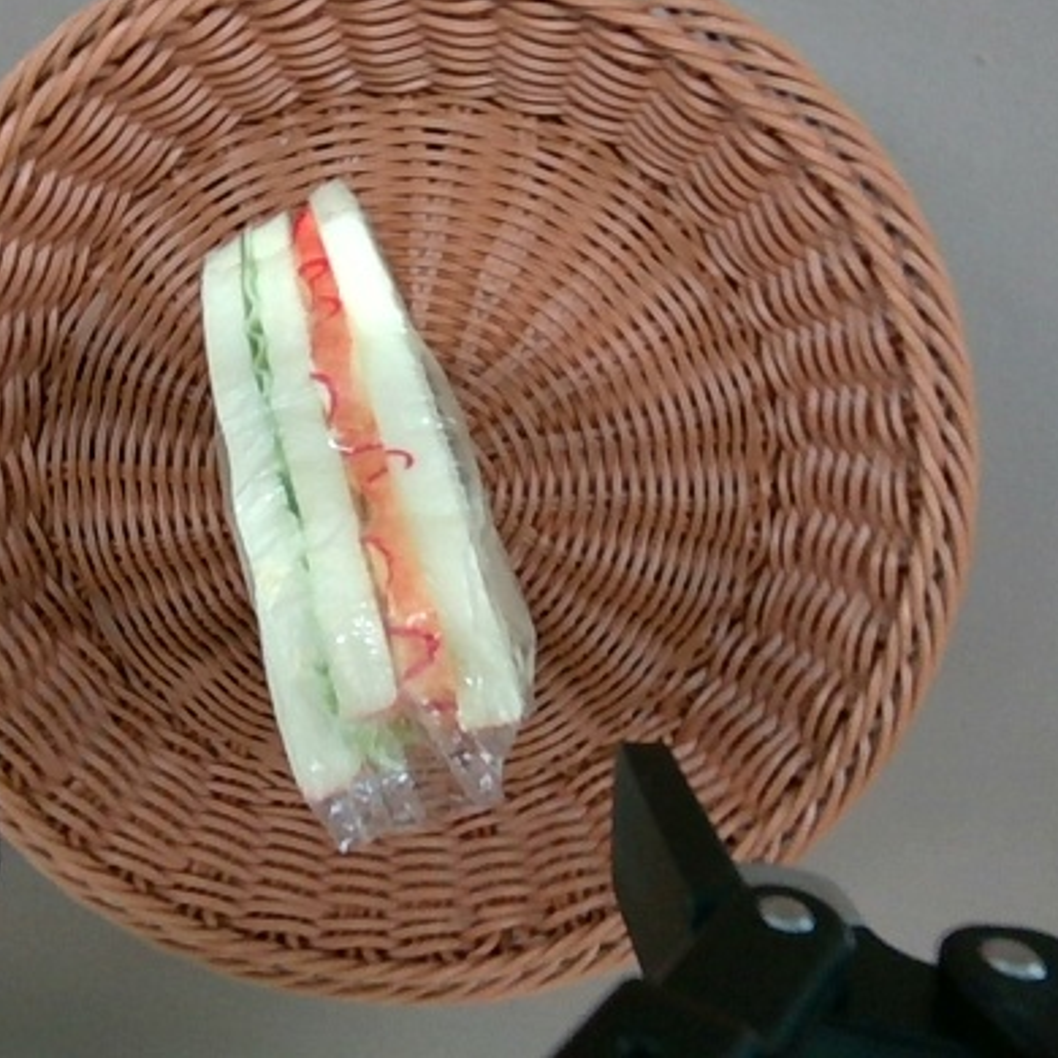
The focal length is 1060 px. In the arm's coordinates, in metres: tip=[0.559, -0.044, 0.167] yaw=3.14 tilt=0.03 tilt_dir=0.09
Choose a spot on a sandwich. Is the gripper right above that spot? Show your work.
Sandwich: at (359, 519)
Spot straight below the gripper: (333, 643)
Error right in the picture ≈ 0.004 m
Error up in the picture ≈ 0.021 m
Picture right, in the arm's axes = (cos(yaw), sin(yaw)) = (cos(3.14), sin(3.14)) = (-1.000, 0.002)
Picture up, in the arm's axes = (-sin(yaw), cos(yaw)) = (-0.002, -1.000)
Move = error right × picture right + error up × picture up = 0.004 × (-1.000, 0.002) + 0.021 × (-0.002, -1.000) = (-0.004, -0.021) m
Goal = tip + move = (0.559, -0.044) + (-0.004, -0.021) = (0.555, -0.065) m
Distance to move = √((-0.004)² + (-0.021)²) = 0.021 m
Lined up (within 0.02 m)? 0.021 ≥ 0.02, so no
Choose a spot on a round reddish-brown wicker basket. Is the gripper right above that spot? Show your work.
Round reddish-brown wicker basket: at (736, 299)
Spot straight below the gripper: (333, 643)
Error right in the picture ≈ 0.109 m
Error up in the picture ≈ 0.062 m
Picture right, in the arm's axes = (cos(yaw), sin(yaw)) = (cos(3.14), sin(3.14)) = (-1.000, 0.002)
Picture up, in the arm's axes = (-sin(yaw), cos(yaw)) = (-0.002, -1.000)
Move = error right × picture right + error up × picture up = 0.109 × (-1.000, 0.002) + 0.062 × (-0.002, -1.000) = (-0.109, -0.062) m
Goal = tip + move = (0.559, -0.044) + (-0.109, -0.062) = (0.450, -0.106) m
Distance to move = √((-0.109)² + (-0.062)²) = 0.125 m
Lined up (within 0.02 m)? 0.125 ≥ 0.02, so no
